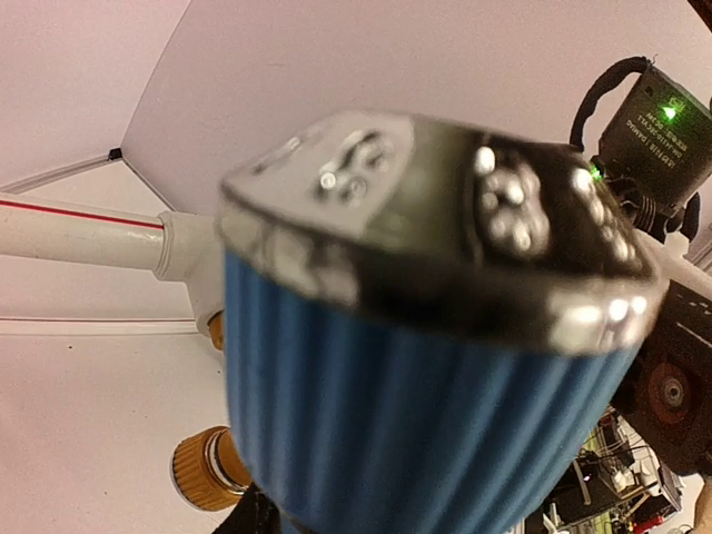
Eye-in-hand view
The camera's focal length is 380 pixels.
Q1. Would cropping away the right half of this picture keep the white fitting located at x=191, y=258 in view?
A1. yes

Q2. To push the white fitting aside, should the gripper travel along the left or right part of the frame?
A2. left

